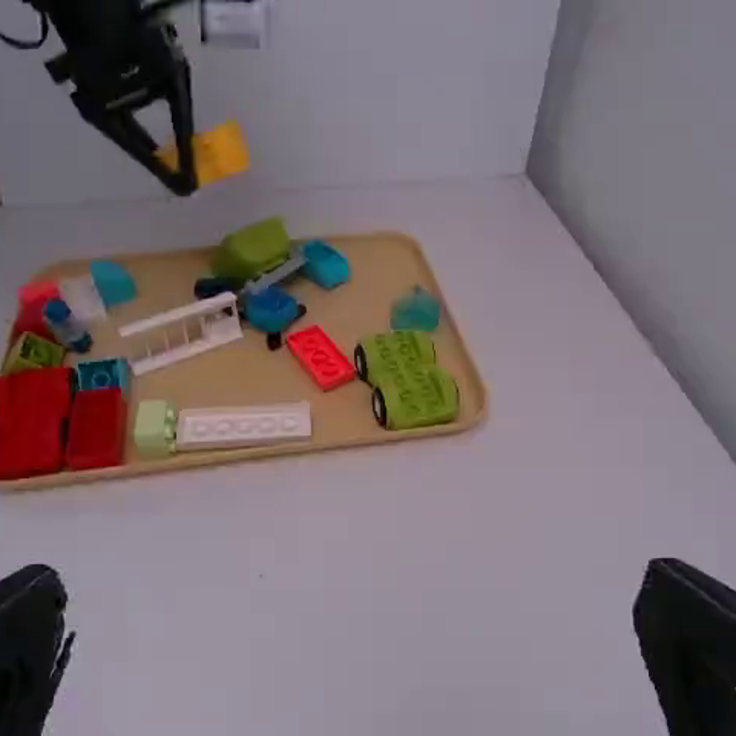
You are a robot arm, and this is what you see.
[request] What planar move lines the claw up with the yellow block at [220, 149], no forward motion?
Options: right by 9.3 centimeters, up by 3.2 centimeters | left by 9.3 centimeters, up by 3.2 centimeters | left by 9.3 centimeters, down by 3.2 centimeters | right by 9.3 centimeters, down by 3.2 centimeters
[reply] left by 9.3 centimeters, up by 3.2 centimeters
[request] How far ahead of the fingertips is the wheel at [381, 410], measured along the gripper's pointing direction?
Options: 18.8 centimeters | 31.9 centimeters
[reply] 31.9 centimeters
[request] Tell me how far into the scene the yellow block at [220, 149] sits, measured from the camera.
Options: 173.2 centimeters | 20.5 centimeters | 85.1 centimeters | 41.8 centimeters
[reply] 41.8 centimeters
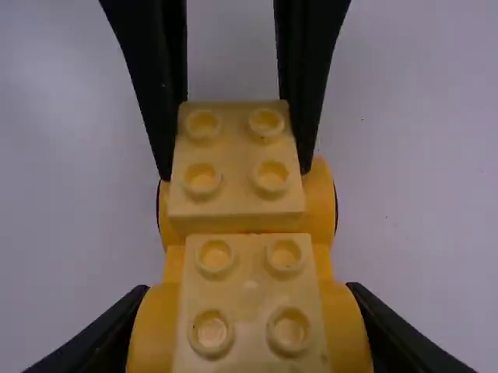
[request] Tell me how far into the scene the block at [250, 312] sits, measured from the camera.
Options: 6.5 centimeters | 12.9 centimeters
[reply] 6.5 centimeters
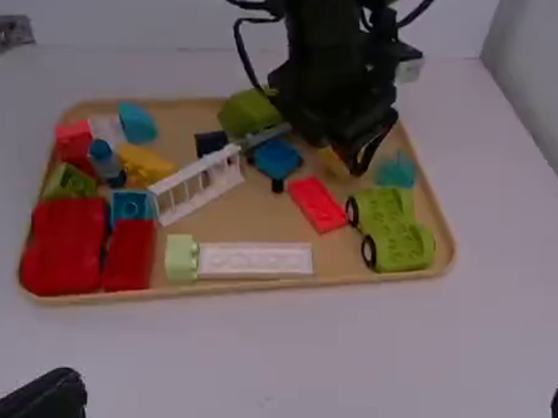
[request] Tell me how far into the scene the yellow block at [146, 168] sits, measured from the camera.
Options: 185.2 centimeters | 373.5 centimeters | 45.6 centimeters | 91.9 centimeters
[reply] 45.6 centimeters
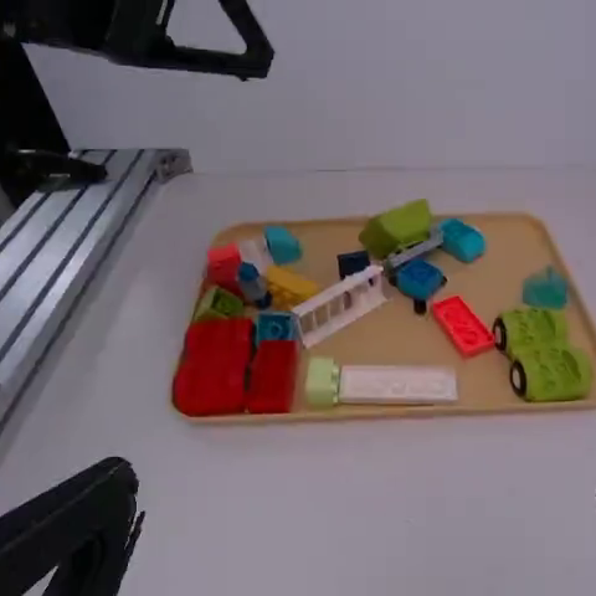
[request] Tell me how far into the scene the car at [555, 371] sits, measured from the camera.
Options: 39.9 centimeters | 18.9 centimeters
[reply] 39.9 centimeters
